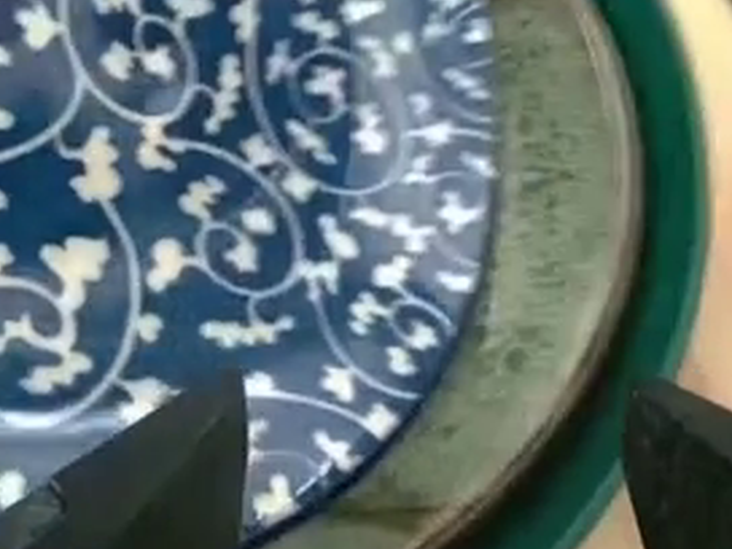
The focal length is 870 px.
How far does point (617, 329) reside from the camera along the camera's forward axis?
0.155 m

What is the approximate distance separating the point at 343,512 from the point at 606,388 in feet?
0.164

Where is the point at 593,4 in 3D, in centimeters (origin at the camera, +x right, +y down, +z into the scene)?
(5.0, -5.9, 19.0)

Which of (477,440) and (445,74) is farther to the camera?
(445,74)

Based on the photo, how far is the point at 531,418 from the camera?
0.147 meters

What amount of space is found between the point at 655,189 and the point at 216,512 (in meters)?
0.115

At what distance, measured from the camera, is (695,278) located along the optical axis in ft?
0.510

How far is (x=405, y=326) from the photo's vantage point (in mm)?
152

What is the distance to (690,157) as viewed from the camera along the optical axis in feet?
0.549

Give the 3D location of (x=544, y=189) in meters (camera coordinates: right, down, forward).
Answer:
(0.035, -0.017, 0.172)

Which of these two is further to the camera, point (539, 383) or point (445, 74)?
point (445, 74)

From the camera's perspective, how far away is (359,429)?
13.9 cm

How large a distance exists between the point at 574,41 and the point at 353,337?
0.282ft

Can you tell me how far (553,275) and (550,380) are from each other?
0.022 meters

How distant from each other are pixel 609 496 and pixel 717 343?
0.066 m

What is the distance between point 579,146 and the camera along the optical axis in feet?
0.573

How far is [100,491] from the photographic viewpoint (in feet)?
0.239

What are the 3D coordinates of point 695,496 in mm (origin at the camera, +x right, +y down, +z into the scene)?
(33, 22, 88)

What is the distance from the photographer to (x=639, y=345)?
154 millimetres

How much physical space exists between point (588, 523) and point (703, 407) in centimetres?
4.7
